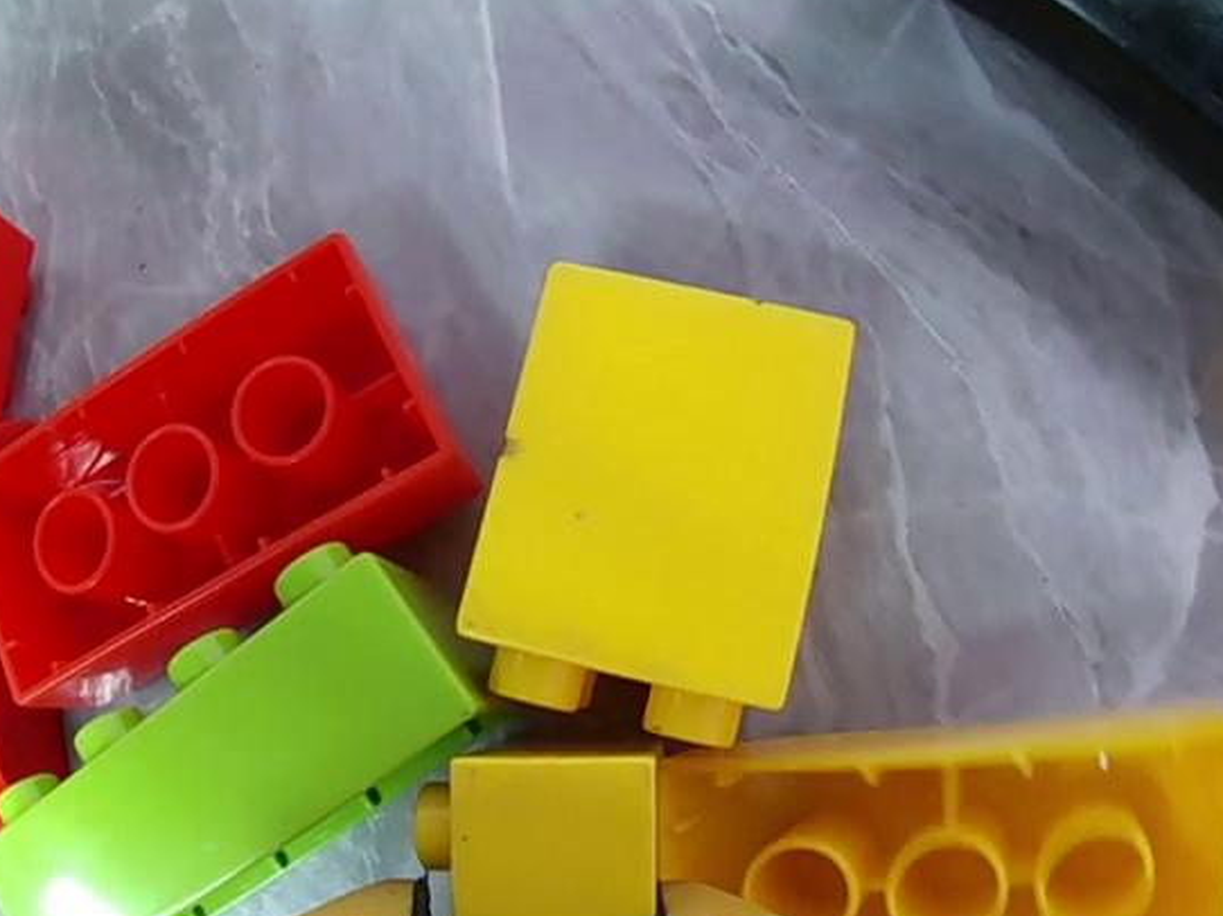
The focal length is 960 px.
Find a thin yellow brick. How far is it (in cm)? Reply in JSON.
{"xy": [553, 867], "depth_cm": 8.1}
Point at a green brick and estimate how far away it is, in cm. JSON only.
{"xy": [226, 777], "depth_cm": 8.9}
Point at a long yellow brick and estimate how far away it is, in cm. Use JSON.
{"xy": [960, 867], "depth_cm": 8.4}
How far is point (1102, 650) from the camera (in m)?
0.107
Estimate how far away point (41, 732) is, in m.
0.120
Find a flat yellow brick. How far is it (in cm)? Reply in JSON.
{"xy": [662, 483], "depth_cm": 9.0}
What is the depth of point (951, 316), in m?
0.121
